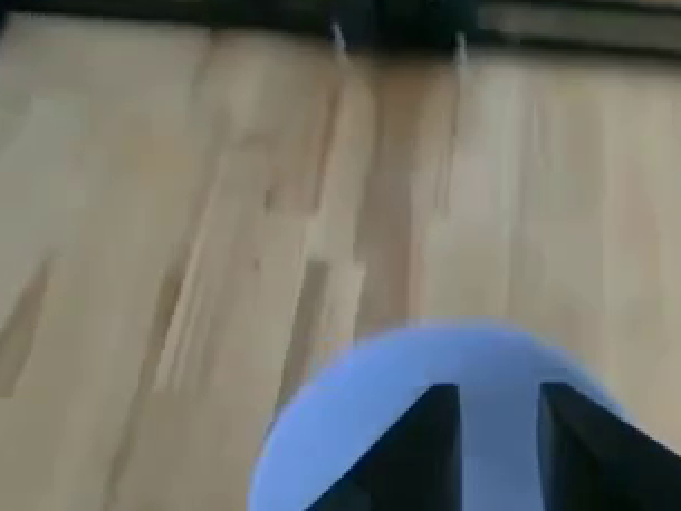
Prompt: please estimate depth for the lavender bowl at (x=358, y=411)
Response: 0.283 m

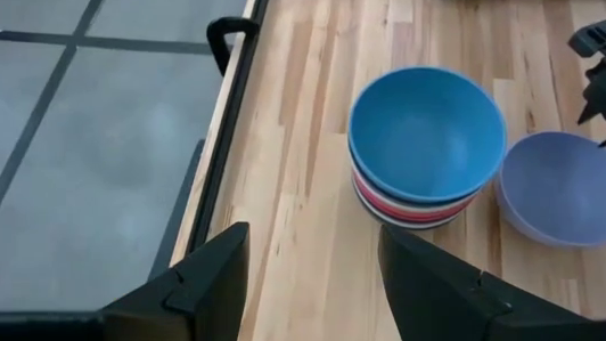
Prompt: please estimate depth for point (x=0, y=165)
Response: 1.693 m

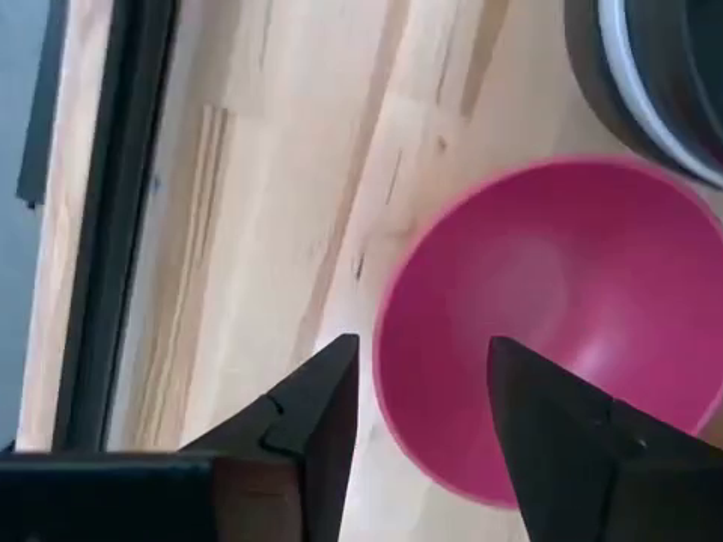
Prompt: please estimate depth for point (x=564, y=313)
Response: 0.255 m

